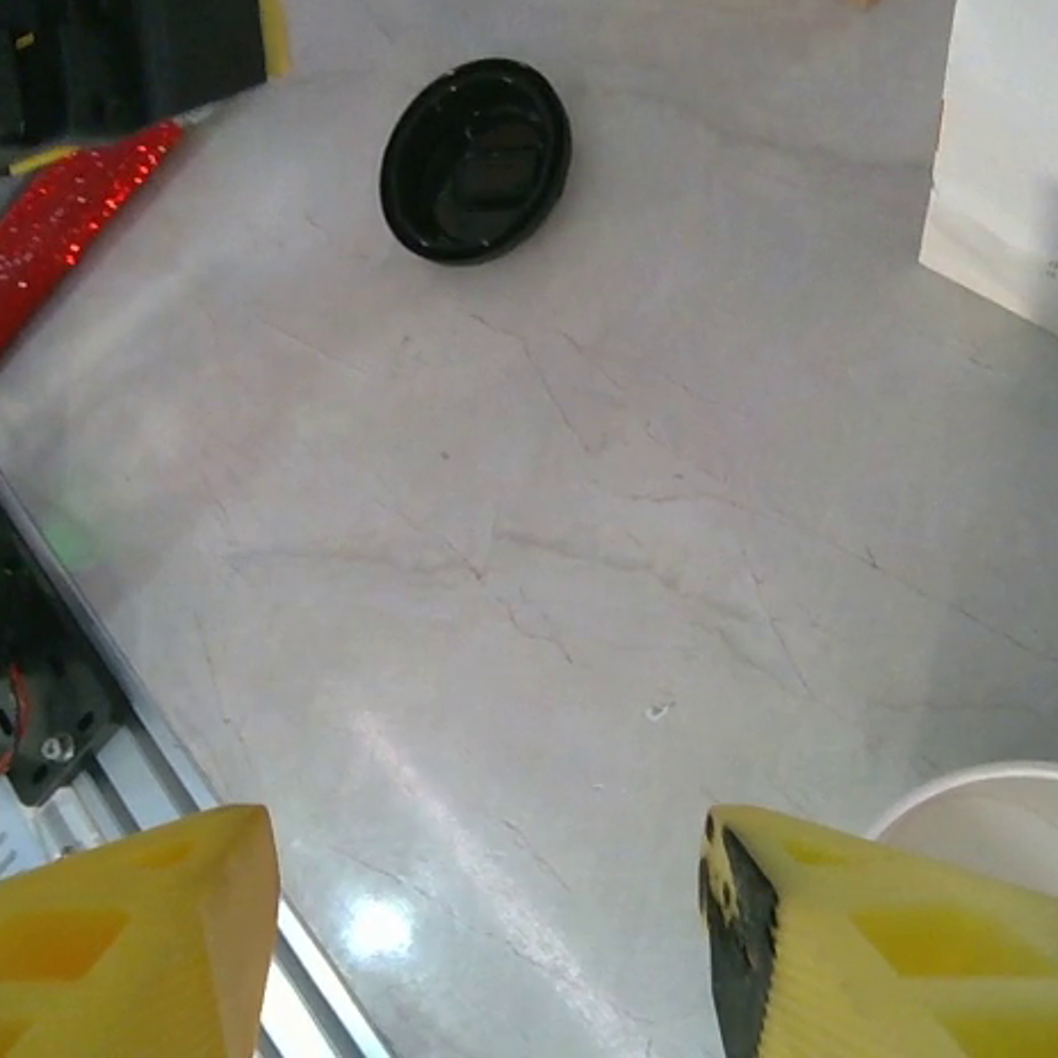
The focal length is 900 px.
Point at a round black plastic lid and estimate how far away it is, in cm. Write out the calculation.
Position in the image: (475, 163)
Endpoints: (428, 259), (524, 67)
Size in pixels = sqrt((524 - 428)**2 + (259 - 67)**2) = 215 px
True size ~ 9.0 cm
Depth = focal length * true size / size in pixels = 900 * 9.0 / 215 = 37.7 cm
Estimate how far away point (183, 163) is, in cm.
48.1
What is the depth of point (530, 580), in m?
0.358
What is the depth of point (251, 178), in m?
0.460
